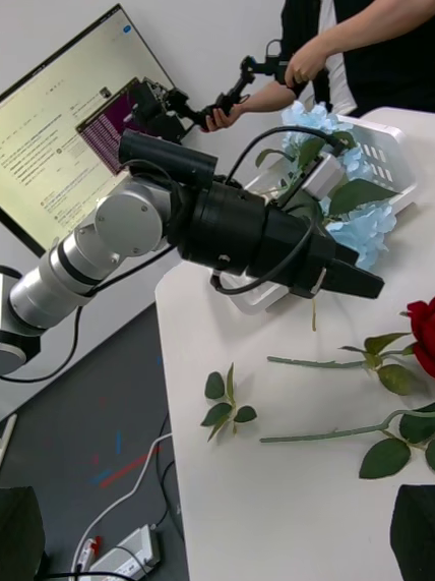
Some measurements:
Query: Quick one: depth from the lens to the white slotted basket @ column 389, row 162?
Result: 2.2 ft
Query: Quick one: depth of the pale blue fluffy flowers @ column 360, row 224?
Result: 1.9 ft
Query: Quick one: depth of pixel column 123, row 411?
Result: 7.2 ft
